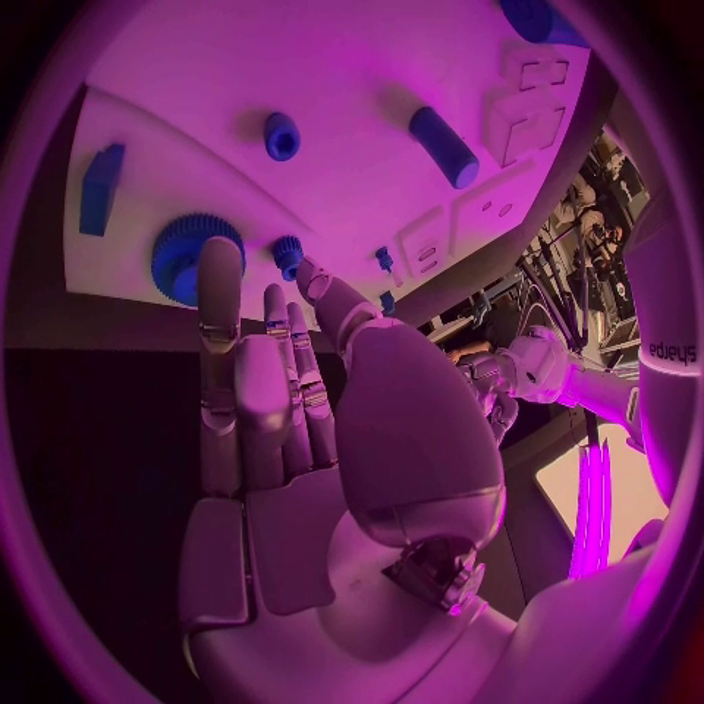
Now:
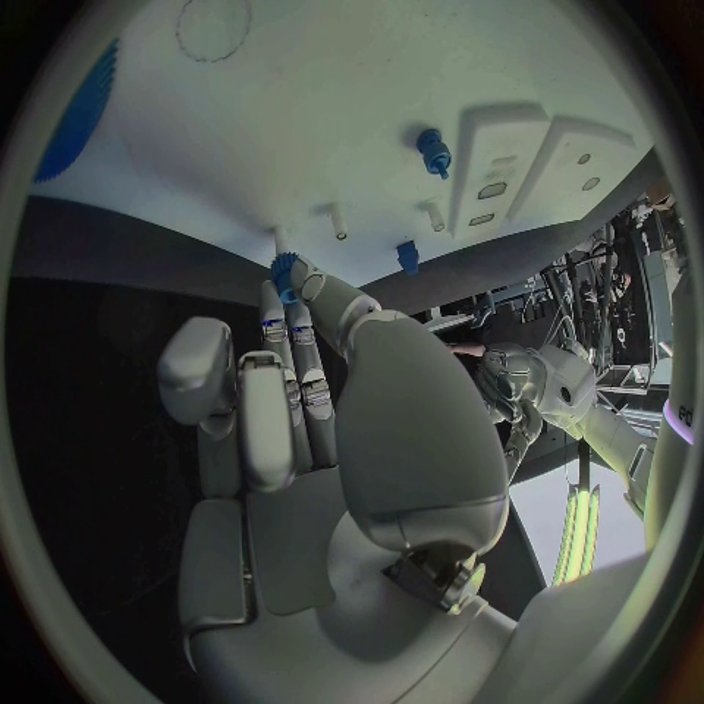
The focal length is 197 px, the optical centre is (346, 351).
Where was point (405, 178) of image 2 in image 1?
[373, 269]
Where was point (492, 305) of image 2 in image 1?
[487, 303]
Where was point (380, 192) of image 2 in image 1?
[361, 279]
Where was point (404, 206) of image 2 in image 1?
[376, 279]
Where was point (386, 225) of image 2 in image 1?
[369, 290]
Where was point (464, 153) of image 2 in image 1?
[402, 248]
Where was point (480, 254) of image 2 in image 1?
[445, 278]
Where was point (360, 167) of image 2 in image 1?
[348, 274]
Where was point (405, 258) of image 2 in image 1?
[385, 304]
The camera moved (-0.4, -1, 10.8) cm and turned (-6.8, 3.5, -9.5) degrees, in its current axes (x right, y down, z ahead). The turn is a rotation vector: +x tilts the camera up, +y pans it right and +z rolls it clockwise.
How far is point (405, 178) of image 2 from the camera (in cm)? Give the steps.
Match in image 1: (373, 269)
Lens distortion: too large to triangulate
Depth ≈ 10.2 cm
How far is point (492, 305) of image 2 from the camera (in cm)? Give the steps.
Match in image 1: (487, 303)
Lens distortion: too large to triangulate
Depth ≈ 107.9 cm
